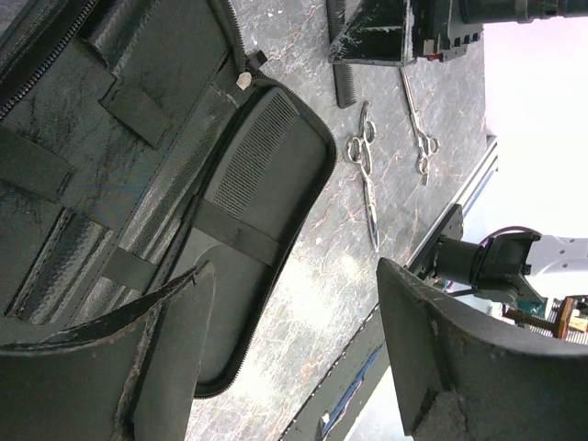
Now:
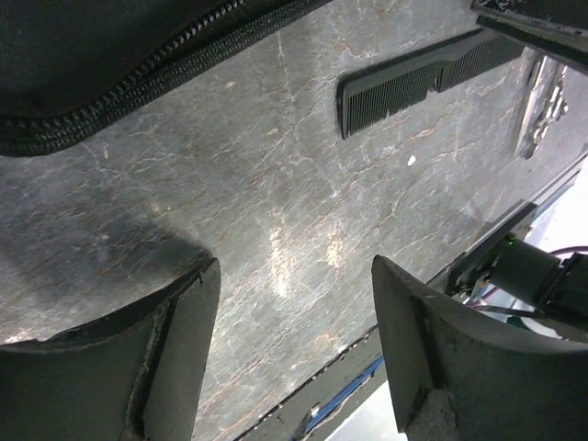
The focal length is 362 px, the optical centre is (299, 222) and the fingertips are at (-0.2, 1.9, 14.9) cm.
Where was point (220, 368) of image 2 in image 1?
[240, 406]
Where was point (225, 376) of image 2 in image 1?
[245, 410]
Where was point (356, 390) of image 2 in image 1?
[354, 393]
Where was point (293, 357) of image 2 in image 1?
[289, 386]
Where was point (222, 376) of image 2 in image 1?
[243, 411]
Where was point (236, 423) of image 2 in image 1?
[265, 439]
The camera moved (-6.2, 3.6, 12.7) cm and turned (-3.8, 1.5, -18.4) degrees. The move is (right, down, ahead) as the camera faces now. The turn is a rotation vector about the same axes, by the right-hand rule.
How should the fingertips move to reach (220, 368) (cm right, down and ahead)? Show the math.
Same point in image 1: (240, 406)
Lens distortion: small
Corrected for the turn = (240, 406) rotated by (3.8, -1.5, 18.4) degrees = (182, 350)
Shift in x = 182 − 220 = -38 px
Pixels from centre = 182 − 299 = -117 px
Depth = (focal length × move right − pixels from centre × move ahead) / shift = (362 × (-6.2) − (-117) × 12.7) / (-38) = (-2244.4 − (-1485.9)) / (-38) = -758.5 / (-38) = 20.0 cm
Right of the camera ≈ -4.4 cm
Down from the camera ≈ 8.2 cm
Offset = (right, down, depth) − fingertips = (-4.4, 8.2, 20.0) − (-0.2, 1.9, 14.9) = (-4.2, 6.3, 5.1) cm
If I closed now, would that point be between the fingertips? no
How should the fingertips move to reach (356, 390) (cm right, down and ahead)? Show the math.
Same point in image 1: (354, 393)
Lens distortion: small
Corrected for the turn = (354, 393) rotated by (3.8, -1.5, 18.4) degrees = (292, 371)
Shift in x = 292 − 356 = -64 px
Pixels from centre = 292 − 299 = -7 px
Depth = (focal length × move right − pixels from centre × move ahead) / shift = (362 × (-6.2) − (-7) × 12.7) / (-64) = (-2244.4 − (-88.9)) / (-64) = -2155.5 / (-64) = 33.7 cm
Right of the camera ≈ 5.4 cm
Down from the camera ≈ 15.8 cm
Offset = (right, down, depth) − fingertips = (5.4, 15.8, 33.7) − (-0.2, 1.9, 14.9) = (5.6, 13.9, 18.8) cm
If I closed now, would that point be between the fingertips? no
